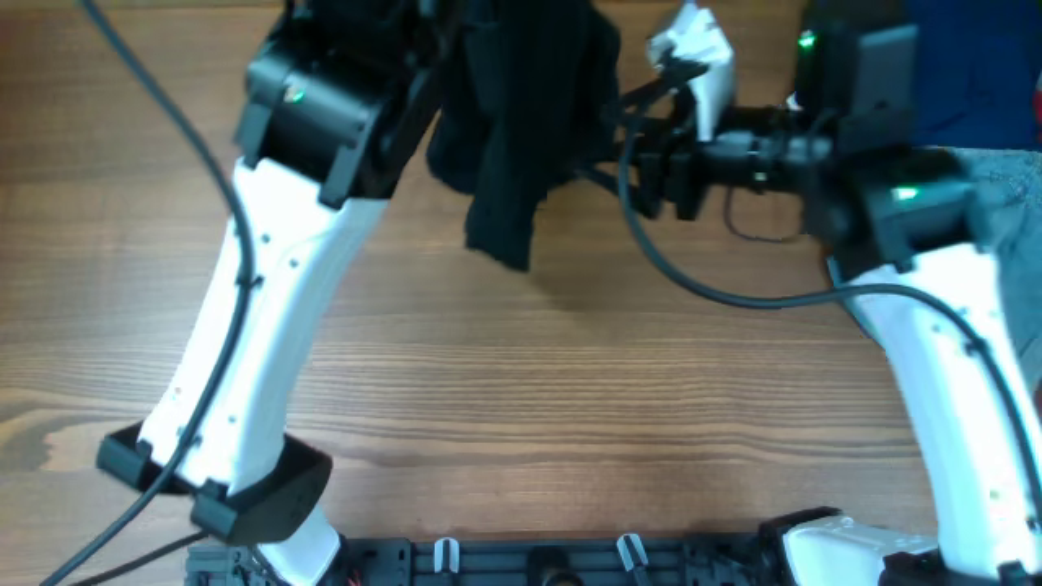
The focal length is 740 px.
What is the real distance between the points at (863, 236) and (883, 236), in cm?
1.0
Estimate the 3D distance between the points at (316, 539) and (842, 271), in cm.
47.0
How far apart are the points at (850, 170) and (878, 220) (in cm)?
3.6
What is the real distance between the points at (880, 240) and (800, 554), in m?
0.350
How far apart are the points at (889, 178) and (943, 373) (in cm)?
11.5
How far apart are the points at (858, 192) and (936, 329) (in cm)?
8.7
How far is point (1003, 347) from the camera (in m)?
0.409
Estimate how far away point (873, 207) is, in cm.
42.5
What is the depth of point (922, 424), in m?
0.432
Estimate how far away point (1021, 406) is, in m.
0.401
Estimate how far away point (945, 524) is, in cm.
42.4
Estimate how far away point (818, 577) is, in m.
0.630
